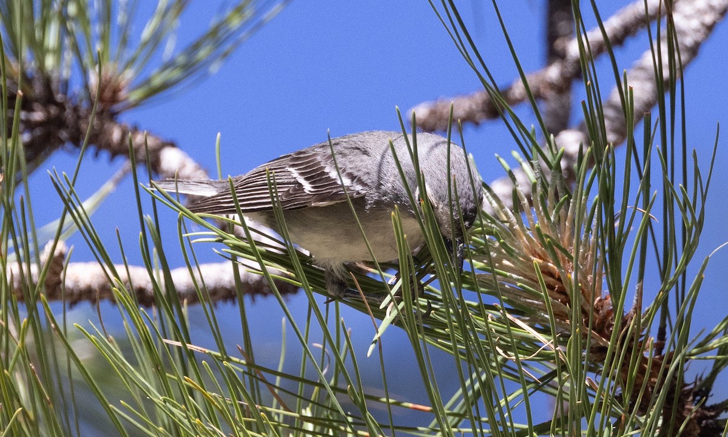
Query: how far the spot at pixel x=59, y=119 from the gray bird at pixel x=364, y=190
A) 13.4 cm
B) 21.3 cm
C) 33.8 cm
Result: A) 13.4 cm
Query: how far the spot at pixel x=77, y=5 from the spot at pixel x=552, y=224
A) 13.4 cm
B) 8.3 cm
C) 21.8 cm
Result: C) 21.8 cm
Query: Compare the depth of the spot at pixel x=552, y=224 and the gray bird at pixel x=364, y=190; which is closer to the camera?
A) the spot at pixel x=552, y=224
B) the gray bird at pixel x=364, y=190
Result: A) the spot at pixel x=552, y=224
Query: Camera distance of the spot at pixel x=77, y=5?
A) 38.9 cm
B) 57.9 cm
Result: A) 38.9 cm
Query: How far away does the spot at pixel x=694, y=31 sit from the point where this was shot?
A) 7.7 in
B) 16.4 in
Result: B) 16.4 in
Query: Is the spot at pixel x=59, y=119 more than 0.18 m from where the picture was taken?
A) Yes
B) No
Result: A) Yes
